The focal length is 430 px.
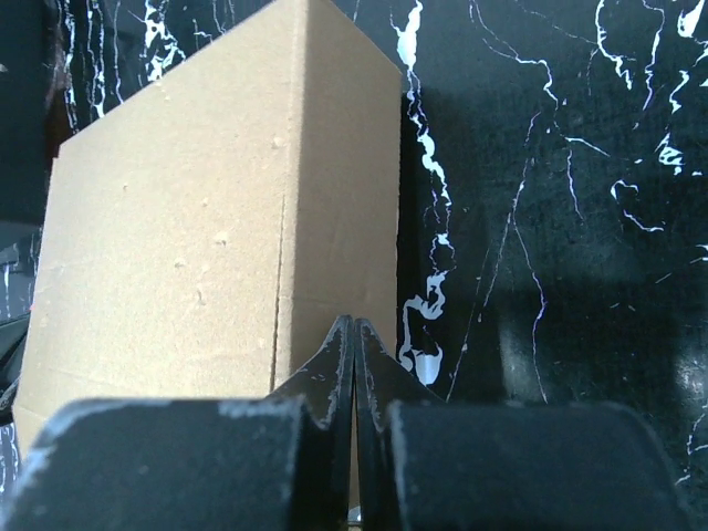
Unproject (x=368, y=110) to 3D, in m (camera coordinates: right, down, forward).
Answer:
(0.004, -0.064, 0.172)

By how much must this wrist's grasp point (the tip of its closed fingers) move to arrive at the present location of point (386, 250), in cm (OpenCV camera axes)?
(1.3, -2.7, 2.7)

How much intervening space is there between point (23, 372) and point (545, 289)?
32.0 centimetres

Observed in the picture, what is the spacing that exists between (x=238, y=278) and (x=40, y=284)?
0.214 m

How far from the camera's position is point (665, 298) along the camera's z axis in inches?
5.82

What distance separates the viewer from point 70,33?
17.14 inches

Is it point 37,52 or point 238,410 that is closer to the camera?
point 238,410

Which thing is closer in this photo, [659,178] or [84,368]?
[659,178]

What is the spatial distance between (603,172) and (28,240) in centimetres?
59.7

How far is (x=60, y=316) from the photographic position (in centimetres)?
25.2

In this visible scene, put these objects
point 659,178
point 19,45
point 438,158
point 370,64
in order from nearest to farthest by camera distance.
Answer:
1. point 659,178
2. point 370,64
3. point 438,158
4. point 19,45

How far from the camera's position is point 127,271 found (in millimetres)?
201

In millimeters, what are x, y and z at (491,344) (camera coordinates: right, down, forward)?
(57, 32, 184)

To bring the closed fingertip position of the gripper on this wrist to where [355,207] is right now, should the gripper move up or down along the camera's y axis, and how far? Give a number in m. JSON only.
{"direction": "up", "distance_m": 0.043}

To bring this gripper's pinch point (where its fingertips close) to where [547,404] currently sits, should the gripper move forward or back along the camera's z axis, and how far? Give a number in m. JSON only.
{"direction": "back", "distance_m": 0.115}

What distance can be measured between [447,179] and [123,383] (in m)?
0.174

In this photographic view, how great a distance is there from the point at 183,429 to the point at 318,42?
0.490ft

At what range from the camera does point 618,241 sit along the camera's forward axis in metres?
0.156

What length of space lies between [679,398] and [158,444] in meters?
0.171

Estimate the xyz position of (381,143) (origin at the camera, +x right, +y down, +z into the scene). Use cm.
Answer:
(0.9, -5.2, 17.7)

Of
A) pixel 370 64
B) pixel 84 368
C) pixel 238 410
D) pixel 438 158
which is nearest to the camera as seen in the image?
pixel 238 410

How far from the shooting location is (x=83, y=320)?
0.231 meters

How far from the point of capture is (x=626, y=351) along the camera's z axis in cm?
15.5

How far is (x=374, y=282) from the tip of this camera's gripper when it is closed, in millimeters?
25

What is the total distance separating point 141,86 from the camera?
1.163 ft

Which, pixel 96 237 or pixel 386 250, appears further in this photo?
pixel 96 237

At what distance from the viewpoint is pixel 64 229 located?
261 millimetres
